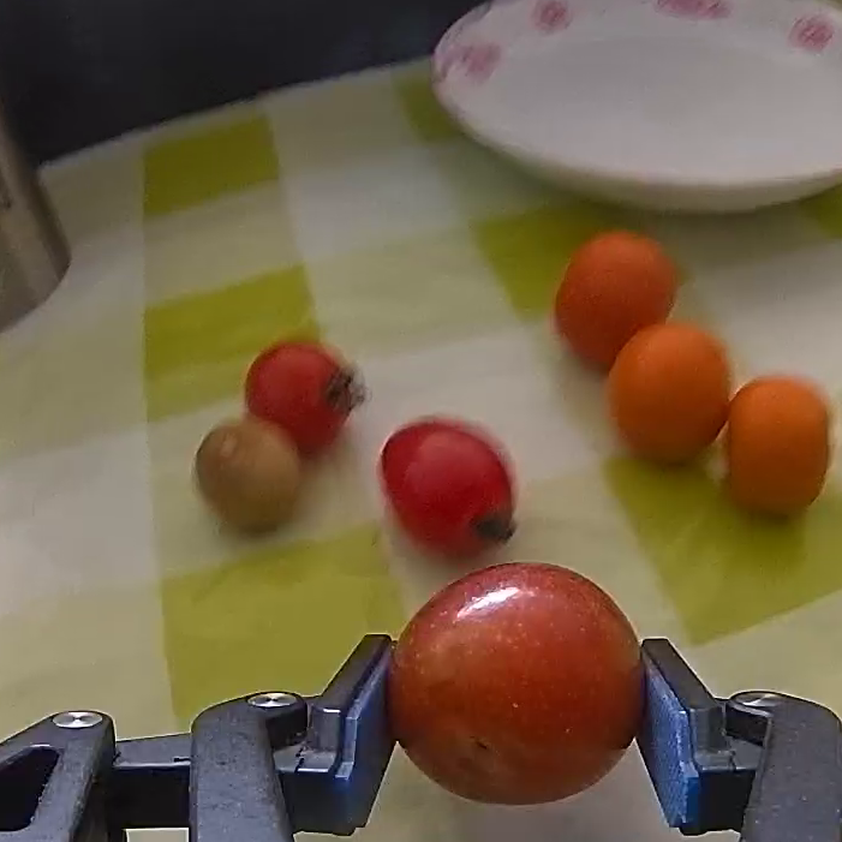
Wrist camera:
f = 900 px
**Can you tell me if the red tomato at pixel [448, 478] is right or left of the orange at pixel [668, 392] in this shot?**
left

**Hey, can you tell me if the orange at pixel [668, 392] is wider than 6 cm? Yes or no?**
no

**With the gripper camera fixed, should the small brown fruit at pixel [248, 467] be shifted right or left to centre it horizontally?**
right

